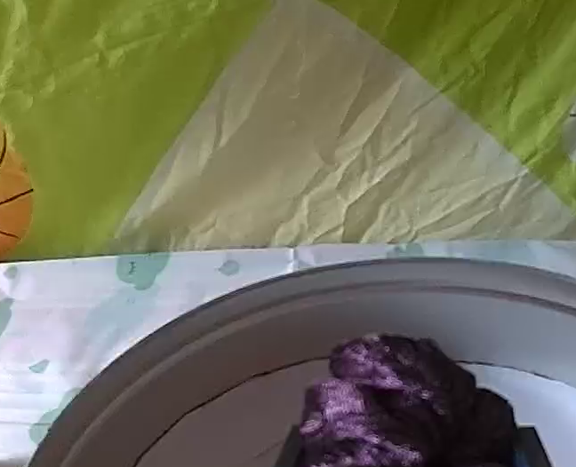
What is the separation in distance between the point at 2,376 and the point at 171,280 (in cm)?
12.8

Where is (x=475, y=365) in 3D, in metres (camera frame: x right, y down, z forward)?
(0.091, 0.065, 0.250)

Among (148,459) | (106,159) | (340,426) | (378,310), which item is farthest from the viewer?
(106,159)

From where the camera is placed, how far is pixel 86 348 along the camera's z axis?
30.3 cm

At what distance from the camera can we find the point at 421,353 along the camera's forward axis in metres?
0.107

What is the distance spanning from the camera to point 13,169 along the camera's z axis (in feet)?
1.100

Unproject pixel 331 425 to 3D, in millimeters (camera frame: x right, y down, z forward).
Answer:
(7, 36, 97)

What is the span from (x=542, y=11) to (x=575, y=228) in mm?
164

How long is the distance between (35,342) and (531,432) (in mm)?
301

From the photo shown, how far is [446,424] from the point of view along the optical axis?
0.096m

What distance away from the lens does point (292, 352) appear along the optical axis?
24.4cm

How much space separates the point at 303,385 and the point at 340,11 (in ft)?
0.675

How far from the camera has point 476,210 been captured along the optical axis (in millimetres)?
363

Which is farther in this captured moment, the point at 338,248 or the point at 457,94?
the point at 338,248

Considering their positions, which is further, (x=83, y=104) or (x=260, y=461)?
(x=83, y=104)

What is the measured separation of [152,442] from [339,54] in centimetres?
23.4

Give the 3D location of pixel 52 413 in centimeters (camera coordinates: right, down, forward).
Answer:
(-12.8, 8.8, 25.7)

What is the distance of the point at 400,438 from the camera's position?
91mm

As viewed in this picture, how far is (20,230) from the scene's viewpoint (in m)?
0.371

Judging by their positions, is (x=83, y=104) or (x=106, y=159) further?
(x=106, y=159)

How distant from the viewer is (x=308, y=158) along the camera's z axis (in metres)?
0.356

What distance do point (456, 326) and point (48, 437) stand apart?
0.604 ft

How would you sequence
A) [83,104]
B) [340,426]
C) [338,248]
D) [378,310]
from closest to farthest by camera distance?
1. [340,426]
2. [378,310]
3. [83,104]
4. [338,248]
